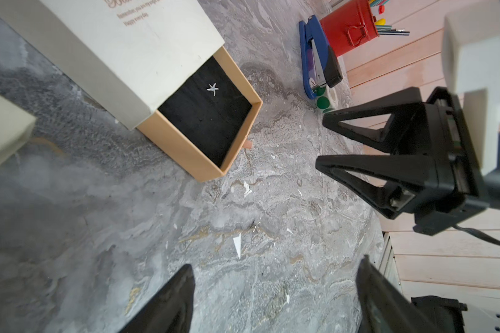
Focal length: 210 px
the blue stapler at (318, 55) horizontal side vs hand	right
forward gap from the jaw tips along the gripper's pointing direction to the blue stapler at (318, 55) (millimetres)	340
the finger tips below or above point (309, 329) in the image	above
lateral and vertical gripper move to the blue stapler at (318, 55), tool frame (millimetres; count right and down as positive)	[77, -64]
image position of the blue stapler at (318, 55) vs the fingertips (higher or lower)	higher
